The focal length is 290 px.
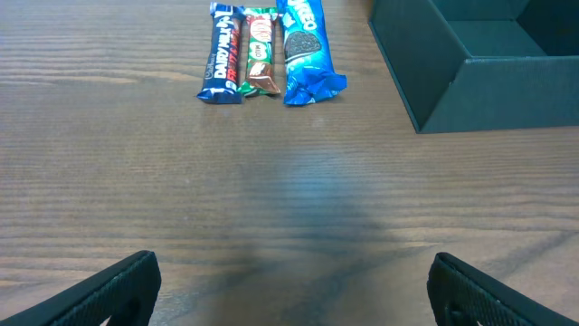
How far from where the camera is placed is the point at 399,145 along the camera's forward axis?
25.5 cm

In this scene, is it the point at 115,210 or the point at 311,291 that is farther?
the point at 115,210

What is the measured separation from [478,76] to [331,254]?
165 millimetres

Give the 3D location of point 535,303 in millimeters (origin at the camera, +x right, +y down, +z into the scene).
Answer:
(52, 30, 62)

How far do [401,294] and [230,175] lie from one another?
5.79 inches

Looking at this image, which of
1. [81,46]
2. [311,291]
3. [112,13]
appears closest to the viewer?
[311,291]

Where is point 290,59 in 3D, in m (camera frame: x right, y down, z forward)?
(-0.001, -0.091, 0.256)

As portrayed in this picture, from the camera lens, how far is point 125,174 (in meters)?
0.228

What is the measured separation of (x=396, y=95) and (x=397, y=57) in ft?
0.128

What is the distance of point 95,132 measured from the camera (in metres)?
0.248

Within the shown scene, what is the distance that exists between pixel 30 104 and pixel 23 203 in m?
0.105

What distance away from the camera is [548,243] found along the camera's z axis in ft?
0.692

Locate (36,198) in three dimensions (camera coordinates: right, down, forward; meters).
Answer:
(-0.187, 0.026, 0.213)

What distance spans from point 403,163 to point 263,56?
0.526ft

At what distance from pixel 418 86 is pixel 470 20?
19.6 centimetres

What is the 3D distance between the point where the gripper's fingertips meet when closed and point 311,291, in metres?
0.104

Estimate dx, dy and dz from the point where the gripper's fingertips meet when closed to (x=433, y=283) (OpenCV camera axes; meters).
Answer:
(0.046, 0.004, -0.003)

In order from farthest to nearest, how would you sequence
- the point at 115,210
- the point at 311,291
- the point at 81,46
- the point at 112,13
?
1. the point at 112,13
2. the point at 81,46
3. the point at 115,210
4. the point at 311,291

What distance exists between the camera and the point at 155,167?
232mm

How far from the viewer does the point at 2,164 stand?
22.8 cm

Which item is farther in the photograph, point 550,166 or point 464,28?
point 464,28

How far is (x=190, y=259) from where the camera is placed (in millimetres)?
195

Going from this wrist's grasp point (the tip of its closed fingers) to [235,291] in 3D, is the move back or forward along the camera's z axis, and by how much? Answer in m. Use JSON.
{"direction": "forward", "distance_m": 0.090}

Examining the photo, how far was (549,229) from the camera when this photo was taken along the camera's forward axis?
0.217 meters

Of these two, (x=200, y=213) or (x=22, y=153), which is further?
(x=22, y=153)

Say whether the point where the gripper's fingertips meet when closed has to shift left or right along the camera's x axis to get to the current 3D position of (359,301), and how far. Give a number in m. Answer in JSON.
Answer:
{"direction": "right", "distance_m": 0.044}

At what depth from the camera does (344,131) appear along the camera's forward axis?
26.1 cm
